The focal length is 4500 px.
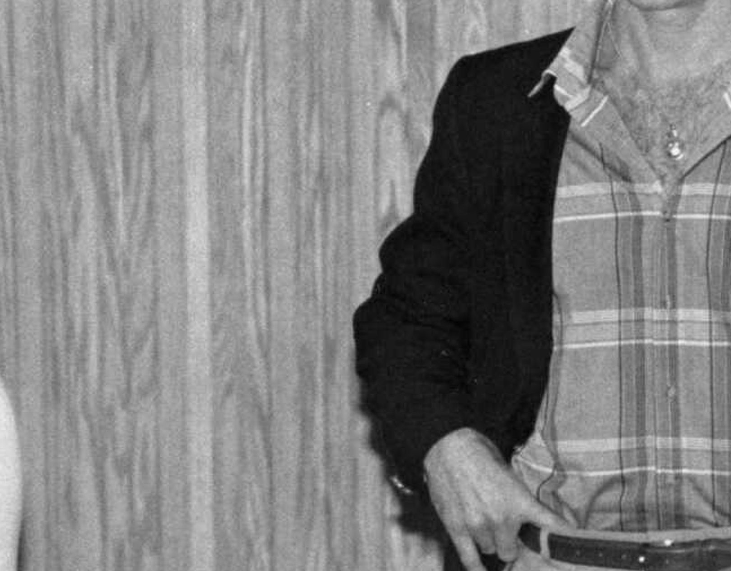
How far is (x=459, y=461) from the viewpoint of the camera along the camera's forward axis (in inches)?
238

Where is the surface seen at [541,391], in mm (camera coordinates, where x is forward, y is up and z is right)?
(6175, -145, 241)

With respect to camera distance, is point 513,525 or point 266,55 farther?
point 266,55

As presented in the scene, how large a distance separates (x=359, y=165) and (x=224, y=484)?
23.5 inches

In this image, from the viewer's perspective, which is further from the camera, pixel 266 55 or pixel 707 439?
pixel 266 55

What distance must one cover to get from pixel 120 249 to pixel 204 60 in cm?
36

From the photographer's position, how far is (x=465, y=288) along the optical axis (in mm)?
6440

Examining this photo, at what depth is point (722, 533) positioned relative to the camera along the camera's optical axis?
587 cm

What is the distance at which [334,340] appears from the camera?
737 cm

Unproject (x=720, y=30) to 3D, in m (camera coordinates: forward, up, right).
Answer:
(6.14, 0.35, 0.48)

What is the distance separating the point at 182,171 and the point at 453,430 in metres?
1.42

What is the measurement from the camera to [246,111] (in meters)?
7.37

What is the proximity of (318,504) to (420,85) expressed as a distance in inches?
28.2

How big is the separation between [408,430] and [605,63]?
584 millimetres

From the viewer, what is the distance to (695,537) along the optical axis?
231 inches

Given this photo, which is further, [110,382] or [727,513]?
[110,382]

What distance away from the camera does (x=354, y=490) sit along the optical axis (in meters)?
7.38

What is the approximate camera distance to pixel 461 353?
6441 millimetres

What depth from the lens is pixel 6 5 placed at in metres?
7.51

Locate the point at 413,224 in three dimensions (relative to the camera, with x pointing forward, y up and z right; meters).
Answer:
(6.55, 0.09, 0.07)

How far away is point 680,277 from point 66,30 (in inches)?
70.6
